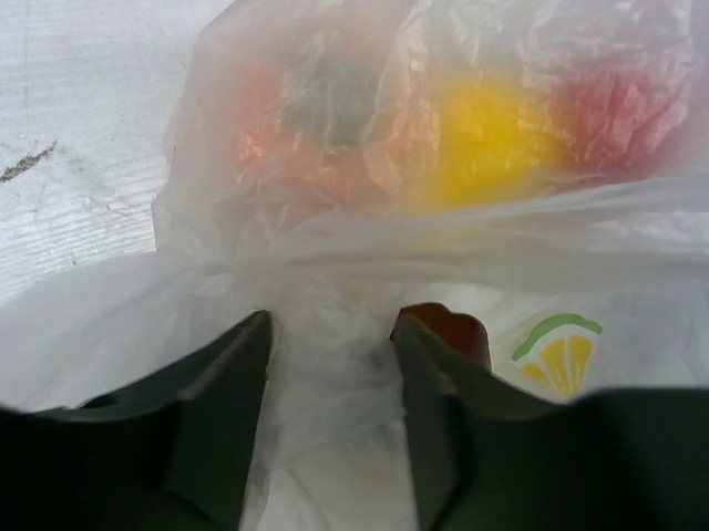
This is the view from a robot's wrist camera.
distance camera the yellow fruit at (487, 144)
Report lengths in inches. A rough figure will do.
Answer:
About 10 in.
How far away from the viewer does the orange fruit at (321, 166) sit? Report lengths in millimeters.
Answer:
About 219 mm.
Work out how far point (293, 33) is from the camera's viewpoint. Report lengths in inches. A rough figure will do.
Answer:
About 8 in.
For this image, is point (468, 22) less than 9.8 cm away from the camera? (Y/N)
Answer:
N.
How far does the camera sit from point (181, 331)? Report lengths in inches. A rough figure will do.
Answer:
About 8 in.
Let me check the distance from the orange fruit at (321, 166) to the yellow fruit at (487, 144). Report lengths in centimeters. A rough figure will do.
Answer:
About 10 cm.
